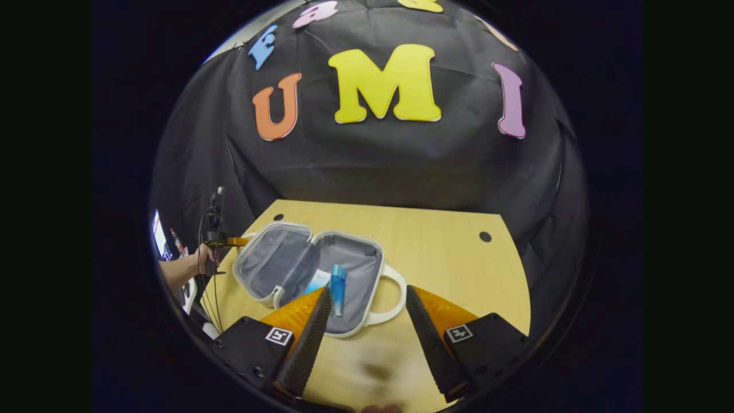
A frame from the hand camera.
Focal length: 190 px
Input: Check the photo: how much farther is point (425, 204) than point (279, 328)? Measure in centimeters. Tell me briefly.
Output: Close to 63.5 centimetres.
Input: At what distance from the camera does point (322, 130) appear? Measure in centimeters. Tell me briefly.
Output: 61.6 centimetres or so.
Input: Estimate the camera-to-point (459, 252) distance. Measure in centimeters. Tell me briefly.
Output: Estimated at 48.3 centimetres.
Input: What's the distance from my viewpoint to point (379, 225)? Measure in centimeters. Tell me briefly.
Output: The depth is 63.2 centimetres.
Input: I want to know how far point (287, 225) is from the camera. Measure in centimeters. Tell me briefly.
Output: That's 57.4 centimetres.
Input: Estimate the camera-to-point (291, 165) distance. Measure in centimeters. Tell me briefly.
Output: The depth is 75.3 centimetres.
